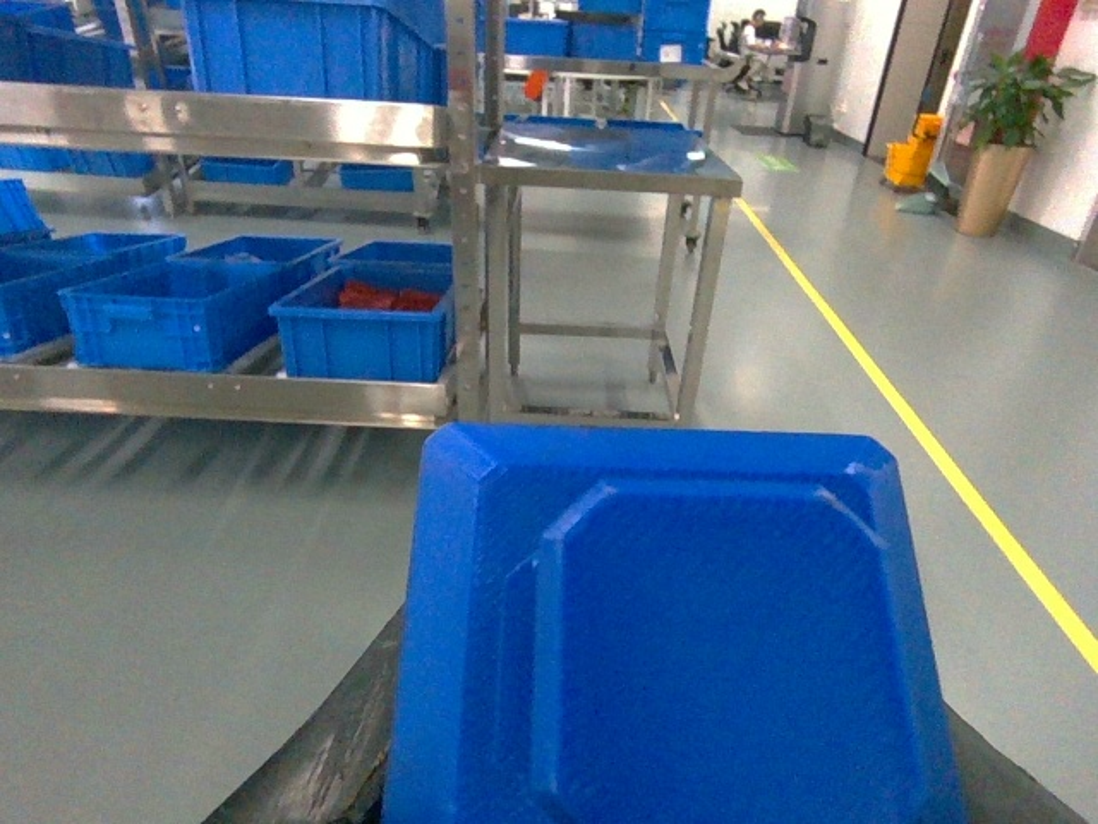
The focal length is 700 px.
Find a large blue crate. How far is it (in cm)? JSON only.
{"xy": [330, 342], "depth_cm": 145.5}
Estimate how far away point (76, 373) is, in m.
1.46
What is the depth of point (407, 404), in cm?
149.0
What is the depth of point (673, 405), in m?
1.86
